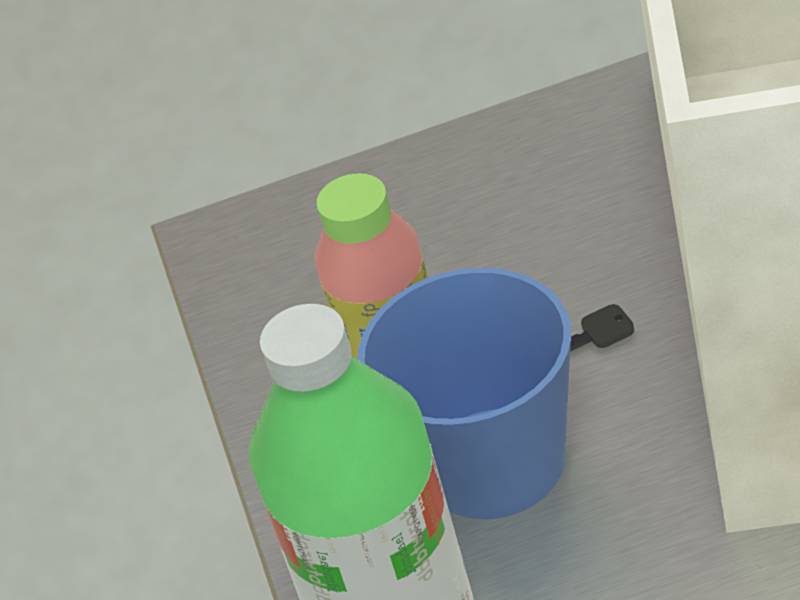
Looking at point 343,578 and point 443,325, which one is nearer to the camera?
point 343,578

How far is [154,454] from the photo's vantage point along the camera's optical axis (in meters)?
2.146

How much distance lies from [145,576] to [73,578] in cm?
7.2

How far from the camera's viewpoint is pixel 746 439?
847 mm

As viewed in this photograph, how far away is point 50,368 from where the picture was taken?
226.5cm

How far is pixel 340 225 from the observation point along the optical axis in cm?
91.7

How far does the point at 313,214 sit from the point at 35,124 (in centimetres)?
155.3

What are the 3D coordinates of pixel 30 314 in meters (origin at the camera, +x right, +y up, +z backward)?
(-0.397, -0.016, -2.332)

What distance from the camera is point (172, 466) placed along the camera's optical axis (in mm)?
2130

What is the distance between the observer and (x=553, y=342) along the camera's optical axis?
0.905m

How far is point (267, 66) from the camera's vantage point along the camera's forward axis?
8.413ft

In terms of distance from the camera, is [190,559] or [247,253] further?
[190,559]

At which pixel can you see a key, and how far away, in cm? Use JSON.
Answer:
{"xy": [603, 328], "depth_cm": 97.7}

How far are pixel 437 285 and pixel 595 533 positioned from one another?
0.123m

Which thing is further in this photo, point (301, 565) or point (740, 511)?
point (740, 511)

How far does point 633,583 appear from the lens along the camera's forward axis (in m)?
0.877

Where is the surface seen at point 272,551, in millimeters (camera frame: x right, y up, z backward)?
(-54, -107, -927)

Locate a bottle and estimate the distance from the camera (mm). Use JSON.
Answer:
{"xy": [349, 472], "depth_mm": 768}

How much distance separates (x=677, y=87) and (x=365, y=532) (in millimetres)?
194
